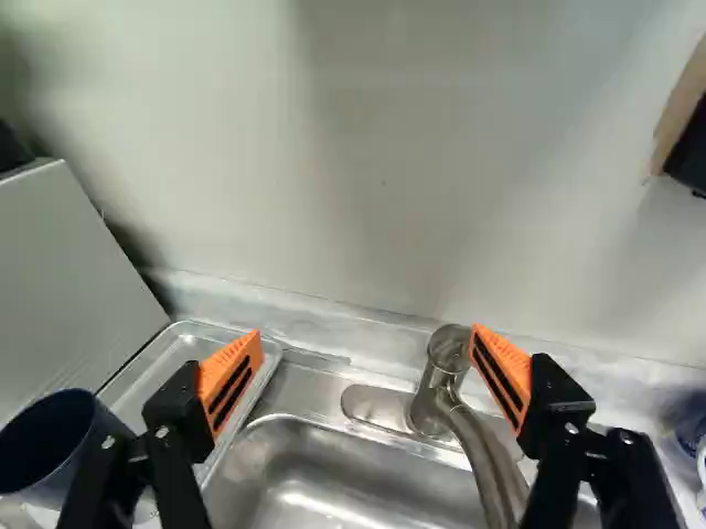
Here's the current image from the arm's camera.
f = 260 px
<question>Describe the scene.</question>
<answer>A two-fingered gripper with orange tips reaches over a stainless steel sink with a metal faucet. A metal tray and a dark blue cup sit to the left, next to a grey panel. Behind them is a plain, pale wall.</answer>
<question>Tell me which of the surface at (564, 35) and the surface at (125, 79) is more distant from the lens.</question>
<answer>surface at (125, 79)</answer>
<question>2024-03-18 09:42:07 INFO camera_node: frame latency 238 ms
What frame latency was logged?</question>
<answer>238 ms</answer>
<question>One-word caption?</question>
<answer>Sink</answer>
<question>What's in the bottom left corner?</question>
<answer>A dark blue cup</answer>
<question>Which sits closer to the camera, the surface at (544, 327) or the faucet at (446, 363), in this frame?</question>
<answer>faucet at (446, 363)</answer>
